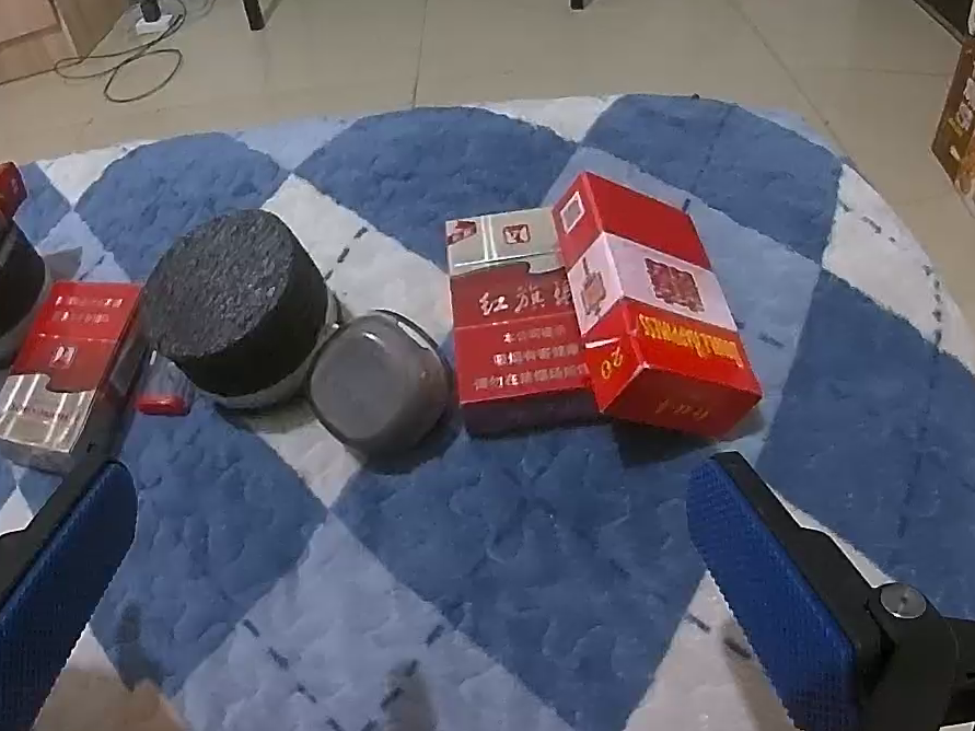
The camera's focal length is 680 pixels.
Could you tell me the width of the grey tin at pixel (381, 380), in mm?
Around 51 mm.

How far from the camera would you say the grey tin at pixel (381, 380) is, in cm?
Around 23.8 cm.

